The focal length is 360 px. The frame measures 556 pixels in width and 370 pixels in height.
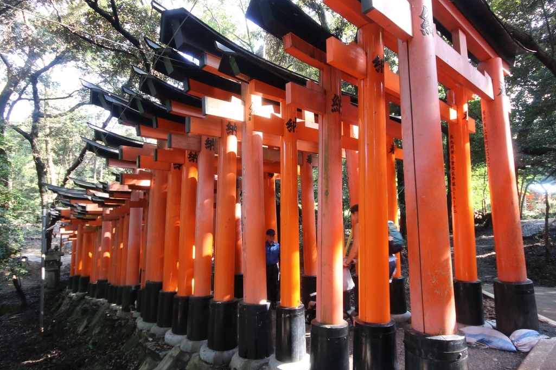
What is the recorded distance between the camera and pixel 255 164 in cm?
509

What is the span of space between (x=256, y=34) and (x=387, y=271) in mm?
14780

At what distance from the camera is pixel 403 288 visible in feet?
19.7

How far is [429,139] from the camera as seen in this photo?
10.3ft

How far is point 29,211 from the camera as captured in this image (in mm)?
13082

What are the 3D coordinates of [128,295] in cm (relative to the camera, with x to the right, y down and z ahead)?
(-424, 315, 1009)

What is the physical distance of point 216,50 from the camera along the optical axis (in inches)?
195

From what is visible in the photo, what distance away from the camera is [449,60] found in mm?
3830

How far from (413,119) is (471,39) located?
2.30m

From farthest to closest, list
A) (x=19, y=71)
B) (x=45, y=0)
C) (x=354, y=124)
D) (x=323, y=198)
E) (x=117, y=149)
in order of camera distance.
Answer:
(x=19, y=71) > (x=45, y=0) > (x=117, y=149) > (x=354, y=124) > (x=323, y=198)

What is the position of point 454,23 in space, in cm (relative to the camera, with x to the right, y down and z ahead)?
(204, -187, 419)

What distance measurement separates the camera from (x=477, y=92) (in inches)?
184

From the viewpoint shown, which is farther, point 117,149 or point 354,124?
point 117,149

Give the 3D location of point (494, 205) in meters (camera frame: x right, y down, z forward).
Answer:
(2.99, 0.28, 4.92)

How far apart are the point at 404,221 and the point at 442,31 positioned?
9.43 metres

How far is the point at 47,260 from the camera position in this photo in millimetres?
17629

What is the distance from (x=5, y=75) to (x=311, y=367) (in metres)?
18.9

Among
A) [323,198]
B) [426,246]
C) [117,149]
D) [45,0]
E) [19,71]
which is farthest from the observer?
[19,71]

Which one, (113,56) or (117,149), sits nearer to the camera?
(117,149)

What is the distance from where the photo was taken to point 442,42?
3.66 metres

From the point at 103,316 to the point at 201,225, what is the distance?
24.1 ft

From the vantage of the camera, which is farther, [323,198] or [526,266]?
[526,266]

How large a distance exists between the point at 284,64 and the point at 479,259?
10.4m
